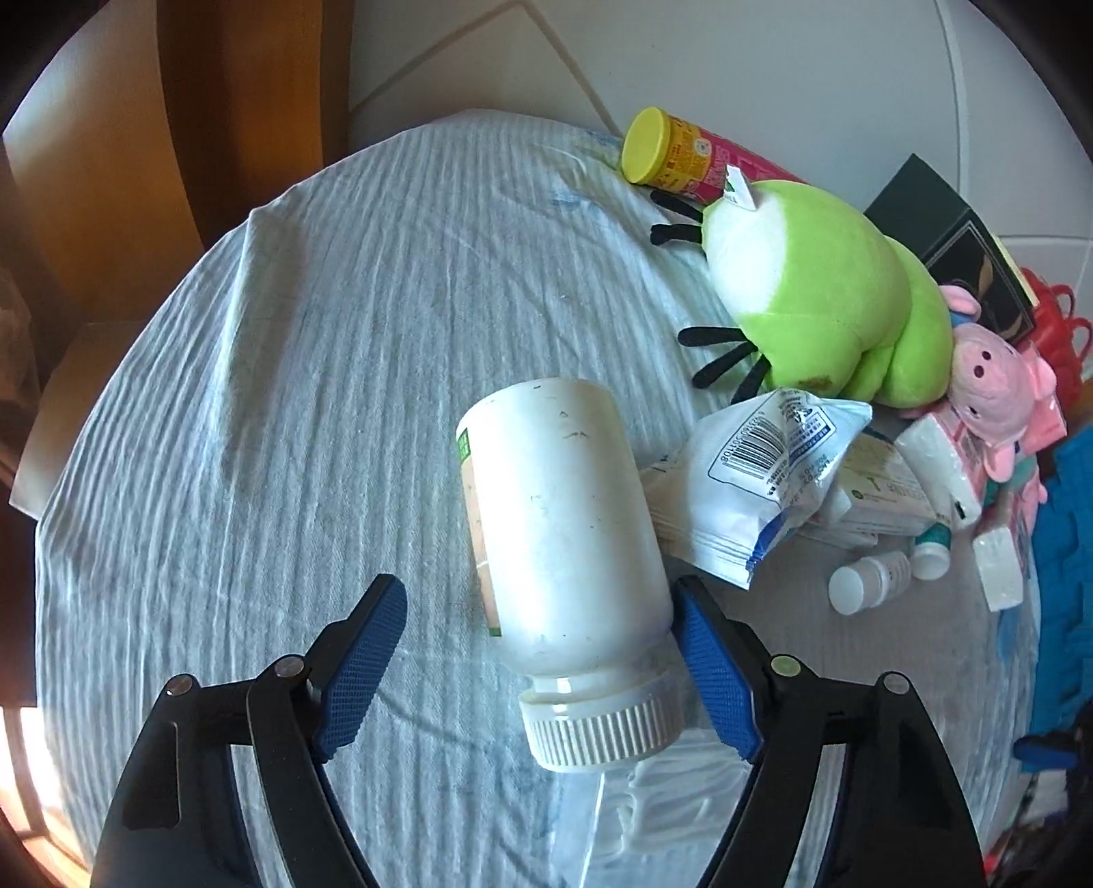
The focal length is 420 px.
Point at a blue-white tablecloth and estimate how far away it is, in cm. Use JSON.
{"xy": [272, 409], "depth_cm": 14.0}
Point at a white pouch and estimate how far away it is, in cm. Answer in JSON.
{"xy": [759, 470], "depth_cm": 11.5}
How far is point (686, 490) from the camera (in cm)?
12.5
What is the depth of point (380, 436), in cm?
14.7
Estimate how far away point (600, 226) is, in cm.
23.1
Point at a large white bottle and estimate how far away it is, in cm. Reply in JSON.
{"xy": [561, 518], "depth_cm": 9.8}
